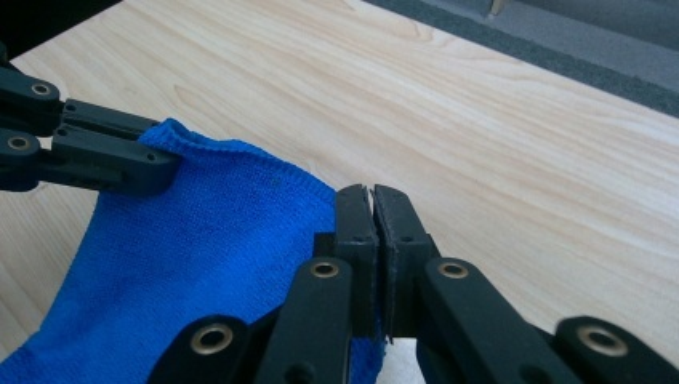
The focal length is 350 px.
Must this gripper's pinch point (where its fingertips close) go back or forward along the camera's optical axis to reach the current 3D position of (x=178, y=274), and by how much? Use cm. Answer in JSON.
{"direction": "forward", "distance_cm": 3.2}

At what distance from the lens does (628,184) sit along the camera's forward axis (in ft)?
0.679

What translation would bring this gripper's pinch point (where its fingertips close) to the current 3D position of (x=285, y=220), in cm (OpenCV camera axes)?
(-2.8, 0.4, 1.3)

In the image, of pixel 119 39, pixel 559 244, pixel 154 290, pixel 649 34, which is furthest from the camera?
pixel 649 34

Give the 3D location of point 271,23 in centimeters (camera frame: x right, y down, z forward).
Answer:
(-6.2, -15.6, 32.2)

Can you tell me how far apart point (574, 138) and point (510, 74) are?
0.229 feet

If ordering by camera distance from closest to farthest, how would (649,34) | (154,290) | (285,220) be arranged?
(285,220)
(154,290)
(649,34)

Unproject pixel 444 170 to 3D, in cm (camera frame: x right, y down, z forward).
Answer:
(6.7, -1.3, 22.1)

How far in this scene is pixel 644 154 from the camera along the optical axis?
217 millimetres

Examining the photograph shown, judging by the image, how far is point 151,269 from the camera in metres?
0.149

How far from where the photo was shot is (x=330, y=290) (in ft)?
0.209

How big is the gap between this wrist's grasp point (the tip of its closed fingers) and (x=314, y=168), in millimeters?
121

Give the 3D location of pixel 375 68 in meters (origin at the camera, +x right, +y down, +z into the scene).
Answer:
(0.029, -0.099, 0.278)

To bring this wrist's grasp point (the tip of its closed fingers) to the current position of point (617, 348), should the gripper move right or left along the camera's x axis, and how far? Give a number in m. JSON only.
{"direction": "right", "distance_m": 0.033}

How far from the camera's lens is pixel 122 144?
0.126m

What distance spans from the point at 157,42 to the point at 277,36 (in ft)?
0.369

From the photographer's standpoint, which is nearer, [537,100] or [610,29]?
[537,100]

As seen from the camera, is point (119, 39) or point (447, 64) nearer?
point (447, 64)

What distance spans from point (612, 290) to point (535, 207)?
0.180 ft

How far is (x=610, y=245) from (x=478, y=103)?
12.2 centimetres

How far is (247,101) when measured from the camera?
267 millimetres

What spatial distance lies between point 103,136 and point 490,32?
53.80 inches

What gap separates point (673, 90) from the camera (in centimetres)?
101.1

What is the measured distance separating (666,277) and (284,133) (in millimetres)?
234

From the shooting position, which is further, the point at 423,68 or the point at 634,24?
the point at 634,24

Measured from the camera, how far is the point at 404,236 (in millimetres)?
77

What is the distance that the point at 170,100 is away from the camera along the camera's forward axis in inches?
10.83
